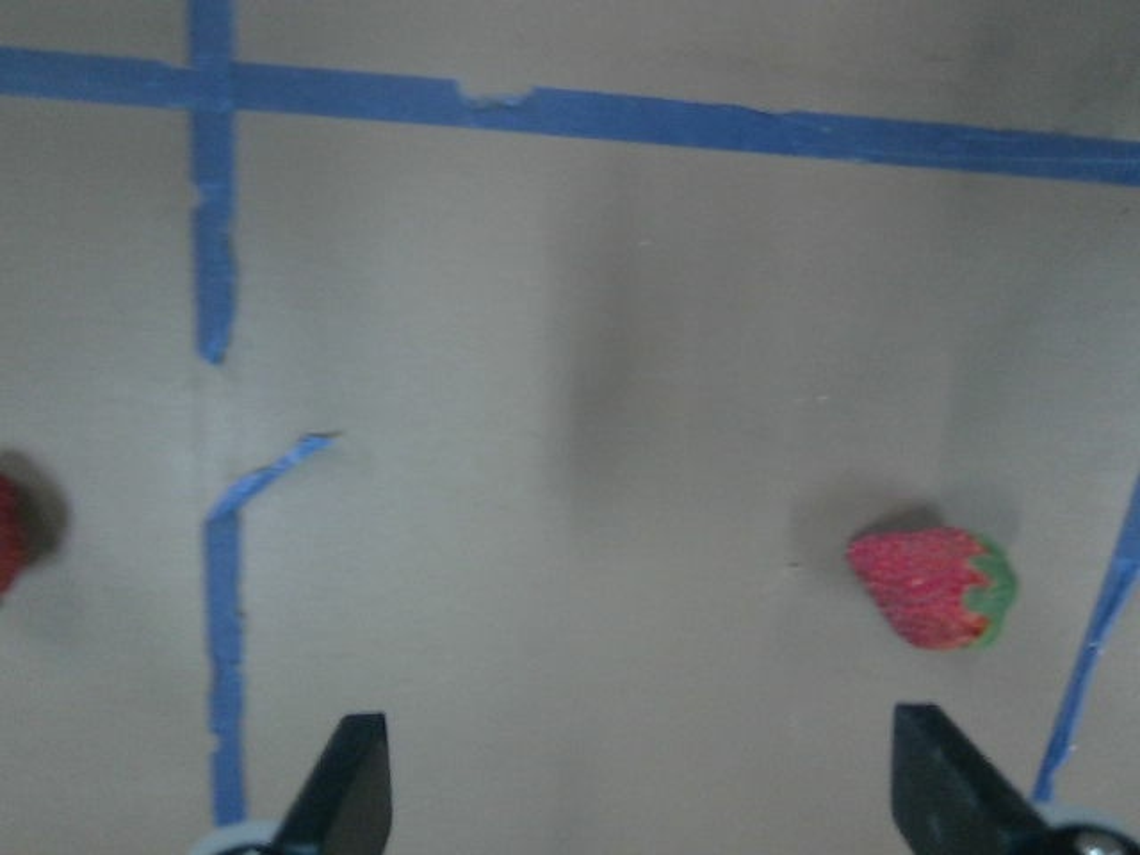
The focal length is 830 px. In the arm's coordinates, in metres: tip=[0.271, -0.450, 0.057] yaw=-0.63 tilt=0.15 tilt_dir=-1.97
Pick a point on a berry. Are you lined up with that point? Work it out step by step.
Berry: pixel (930, 585)
Going straight down, the gripper lands at: (611, 584)
Gap right in the picture ≈ 0.076 m
Gap up in the picture ≈ 0.008 m
Picture right, in the arm's axes = (cos(yaw), sin(yaw)) = (cos(-0.63), sin(-0.63)) = (0.808, -0.589)
Picture up, in the arm's axes = (-sin(yaw), cos(yaw)) = (0.589, 0.808)
Move = gap right × picture right + gap up × picture up = 0.076 × (0.808, -0.589) + 0.008 × (0.589, 0.808) = (0.066, -0.038) m
Target = tip + move = (0.271, -0.450) + (0.066, -0.038) = (0.337, -0.488) m
Length of the move = √(0.066² + (-0.038)²) = 0.076 m
Lined up (within 0.02 m)? 0.076 ≥ 0.02, so no
